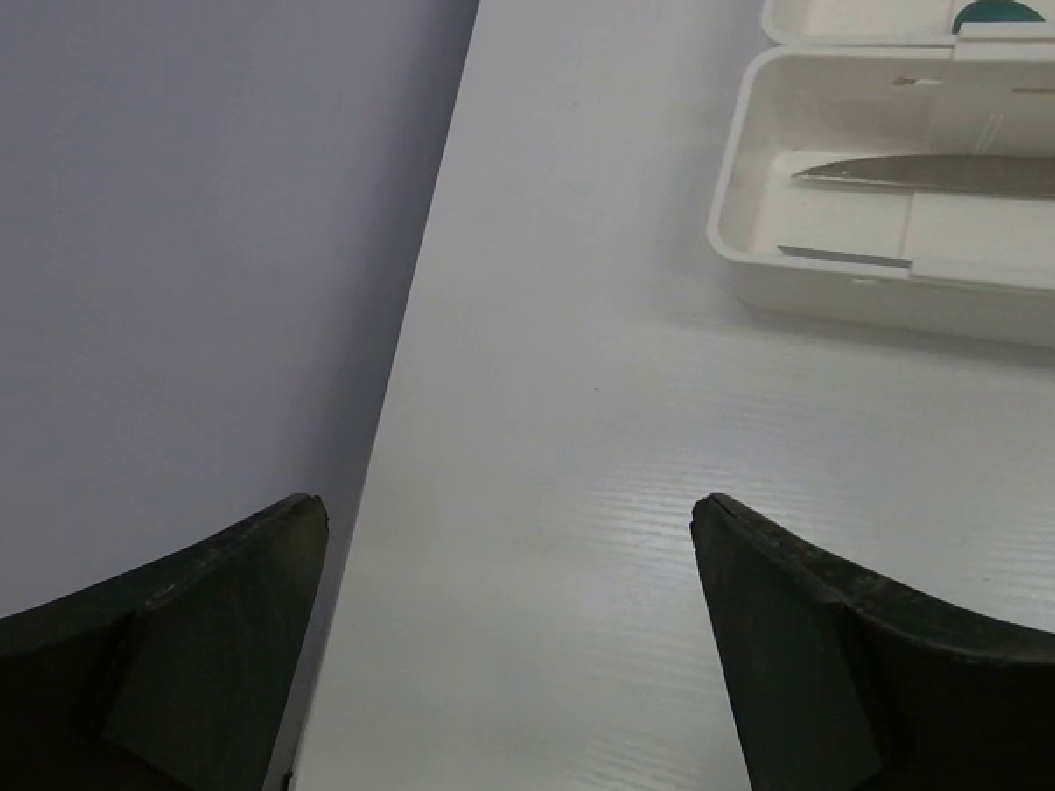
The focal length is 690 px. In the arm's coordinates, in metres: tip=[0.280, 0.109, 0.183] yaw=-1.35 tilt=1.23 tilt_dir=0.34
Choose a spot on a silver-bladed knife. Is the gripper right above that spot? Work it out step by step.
Silver-bladed knife: pixel (949, 174)
Going straight down, the gripper lands at: (639, 581)
Error right in the image ≈ 0.149 m
Error up in the image ≈ 0.168 m
Image right, in the arm's axes = (cos(yaw), sin(yaw)) = (cos(-1.35), sin(-1.35)) = (0.219, -0.976)
Image up, in the arm's axes = (-sin(yaw), cos(yaw)) = (0.976, 0.219)
Move = error right × image right + error up × image up = 0.149 × (0.219, -0.976) + 0.168 × (0.976, 0.219) = (0.197, -0.109) m
Target = tip + move = (0.280, 0.109) + (0.197, -0.109) = (0.477, 0.000) m
Length of the move = √(0.197² + (-0.109)²) = 0.225 m
Lined up (within 0.02 m)? 0.225 ≥ 0.02, so no
